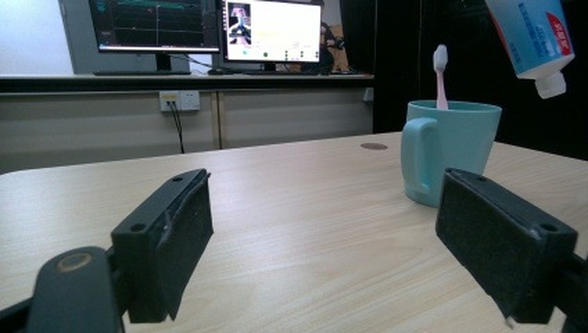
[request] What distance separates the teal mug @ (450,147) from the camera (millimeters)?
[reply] 279mm.
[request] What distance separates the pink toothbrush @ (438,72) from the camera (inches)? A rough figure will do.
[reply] 14in.
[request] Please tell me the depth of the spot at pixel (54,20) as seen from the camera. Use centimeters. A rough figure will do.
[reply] 191cm.
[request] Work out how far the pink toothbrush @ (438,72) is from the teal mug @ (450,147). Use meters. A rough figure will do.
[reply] 0.12m.
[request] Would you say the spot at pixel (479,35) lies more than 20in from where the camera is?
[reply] Yes.
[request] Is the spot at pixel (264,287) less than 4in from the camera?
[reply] No.
